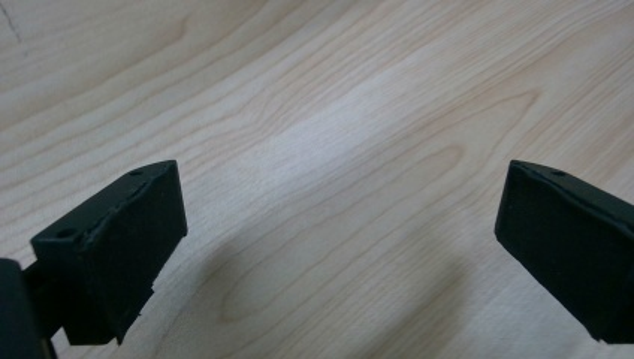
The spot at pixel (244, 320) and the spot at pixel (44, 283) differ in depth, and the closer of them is the spot at pixel (44, 283).
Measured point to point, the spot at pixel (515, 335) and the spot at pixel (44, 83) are 20cm apart.
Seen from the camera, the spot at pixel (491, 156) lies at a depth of 13cm.
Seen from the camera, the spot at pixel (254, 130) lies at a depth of 13cm.
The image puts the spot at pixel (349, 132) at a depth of 13cm.
